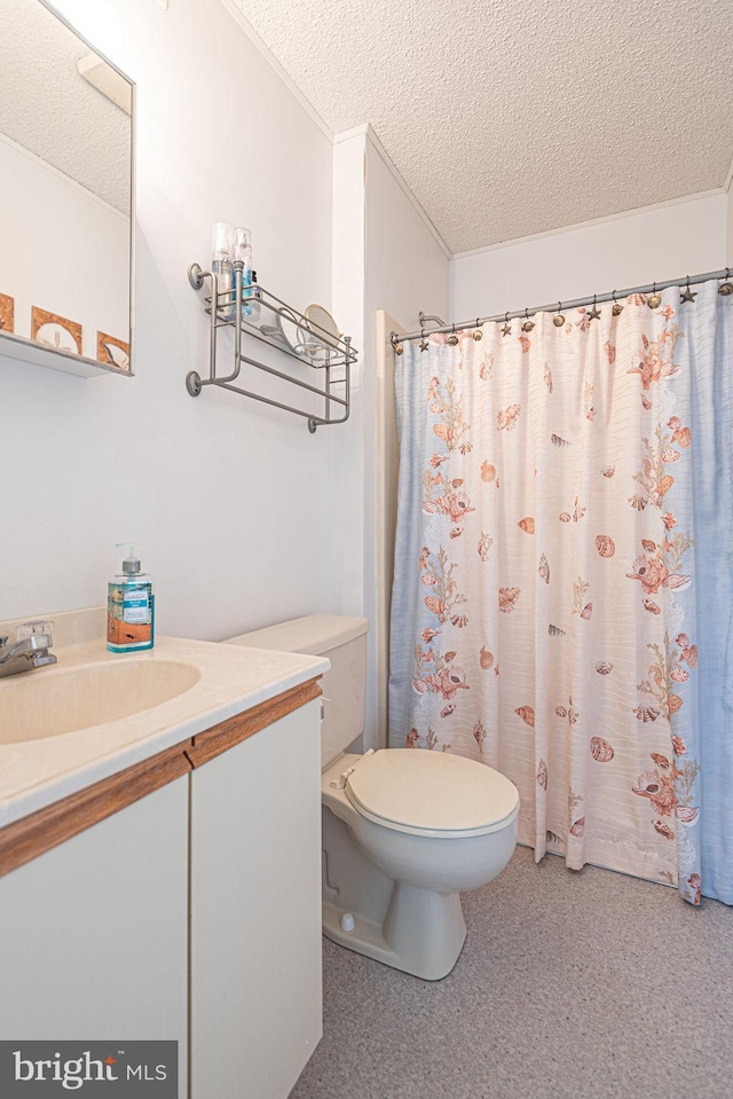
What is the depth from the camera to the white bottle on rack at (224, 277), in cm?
134.9
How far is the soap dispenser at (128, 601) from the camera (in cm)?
103.4
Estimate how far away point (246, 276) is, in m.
1.359
